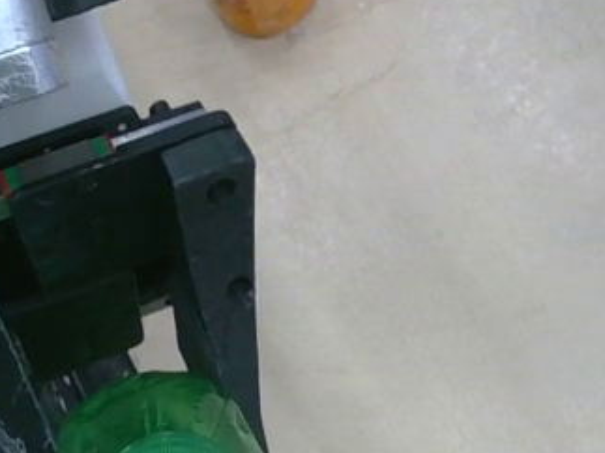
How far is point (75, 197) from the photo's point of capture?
20.3 cm

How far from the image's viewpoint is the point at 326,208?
0.475m

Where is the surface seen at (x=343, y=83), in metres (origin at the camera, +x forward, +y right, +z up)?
(0.493, 0.022, 0.082)

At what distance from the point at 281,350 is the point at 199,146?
0.267 m

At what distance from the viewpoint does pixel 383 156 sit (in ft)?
1.572

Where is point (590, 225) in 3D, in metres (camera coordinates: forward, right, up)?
(0.456, 0.150, -0.001)

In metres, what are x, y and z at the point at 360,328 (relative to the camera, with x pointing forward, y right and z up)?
(0.455, 0.031, -0.057)

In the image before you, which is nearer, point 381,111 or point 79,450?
point 79,450

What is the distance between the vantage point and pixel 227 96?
501 mm

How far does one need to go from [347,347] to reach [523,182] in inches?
5.13

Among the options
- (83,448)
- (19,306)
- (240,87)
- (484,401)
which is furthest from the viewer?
(240,87)

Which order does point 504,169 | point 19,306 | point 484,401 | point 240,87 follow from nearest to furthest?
1. point 19,306
2. point 484,401
3. point 504,169
4. point 240,87

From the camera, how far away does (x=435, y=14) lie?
1.631 feet

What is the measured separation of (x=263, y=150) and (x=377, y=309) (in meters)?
0.116

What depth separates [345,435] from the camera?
1.446 ft

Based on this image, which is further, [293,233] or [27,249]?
[293,233]

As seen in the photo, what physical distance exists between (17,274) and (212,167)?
0.218 ft

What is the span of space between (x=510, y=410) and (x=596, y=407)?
0.042m

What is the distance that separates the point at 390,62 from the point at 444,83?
0.110 feet

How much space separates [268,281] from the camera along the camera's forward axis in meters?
0.468

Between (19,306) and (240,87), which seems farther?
(240,87)

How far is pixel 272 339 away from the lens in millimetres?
459

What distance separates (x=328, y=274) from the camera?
46.5cm
